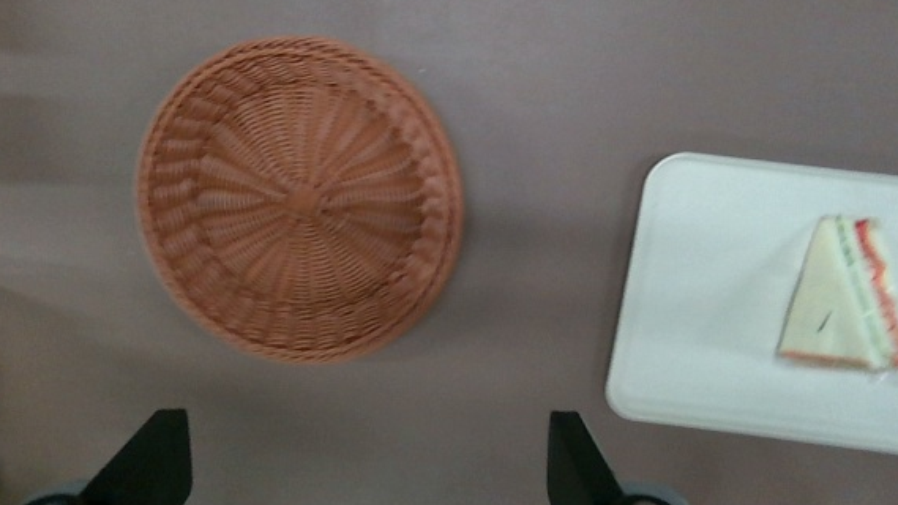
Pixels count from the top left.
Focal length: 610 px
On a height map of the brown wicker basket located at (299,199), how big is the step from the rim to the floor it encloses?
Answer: 5cm
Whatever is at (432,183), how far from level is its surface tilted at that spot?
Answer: 53 degrees
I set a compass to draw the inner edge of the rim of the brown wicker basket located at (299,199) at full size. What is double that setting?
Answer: 27cm
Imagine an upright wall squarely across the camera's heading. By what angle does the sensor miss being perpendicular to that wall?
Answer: 14 degrees
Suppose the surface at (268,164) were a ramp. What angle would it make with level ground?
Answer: 1 degree
